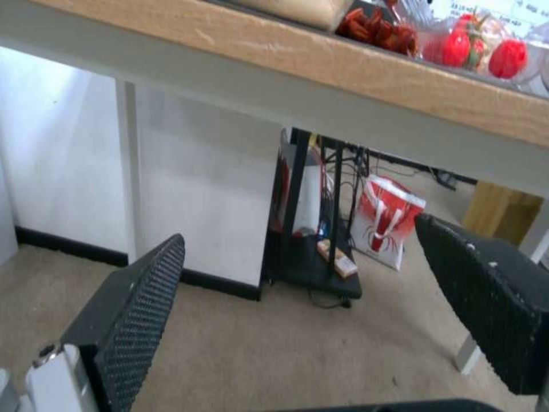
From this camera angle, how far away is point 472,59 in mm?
261

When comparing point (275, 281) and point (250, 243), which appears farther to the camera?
point (275, 281)

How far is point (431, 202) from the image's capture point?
2.262 meters

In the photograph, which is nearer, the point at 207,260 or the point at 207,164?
the point at 207,164

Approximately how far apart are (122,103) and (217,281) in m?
0.535

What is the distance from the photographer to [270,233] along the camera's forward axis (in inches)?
48.30

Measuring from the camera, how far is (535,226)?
797mm

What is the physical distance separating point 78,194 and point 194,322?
506 millimetres

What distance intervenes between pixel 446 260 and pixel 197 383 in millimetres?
801

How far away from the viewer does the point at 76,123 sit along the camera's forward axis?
0.842m

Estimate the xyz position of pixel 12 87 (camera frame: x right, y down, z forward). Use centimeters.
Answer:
(-77.4, -27.7, 81.2)

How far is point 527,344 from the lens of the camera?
0.217ft

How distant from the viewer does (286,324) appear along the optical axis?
98.2 centimetres

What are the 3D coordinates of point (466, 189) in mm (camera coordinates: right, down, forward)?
(1936, -174, 2783)

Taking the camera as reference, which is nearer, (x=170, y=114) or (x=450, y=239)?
(x=450, y=239)

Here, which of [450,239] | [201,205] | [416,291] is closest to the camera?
[450,239]

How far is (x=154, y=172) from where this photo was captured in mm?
884

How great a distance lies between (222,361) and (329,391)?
325 millimetres

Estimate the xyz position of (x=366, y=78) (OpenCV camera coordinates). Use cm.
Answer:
(5.6, -6.1, 16.9)

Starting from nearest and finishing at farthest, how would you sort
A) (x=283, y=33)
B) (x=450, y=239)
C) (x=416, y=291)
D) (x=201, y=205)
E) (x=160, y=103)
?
1. (x=450, y=239)
2. (x=283, y=33)
3. (x=160, y=103)
4. (x=201, y=205)
5. (x=416, y=291)

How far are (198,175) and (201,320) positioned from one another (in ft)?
1.169

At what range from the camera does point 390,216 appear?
4.309 ft

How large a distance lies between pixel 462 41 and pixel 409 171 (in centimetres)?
278.7
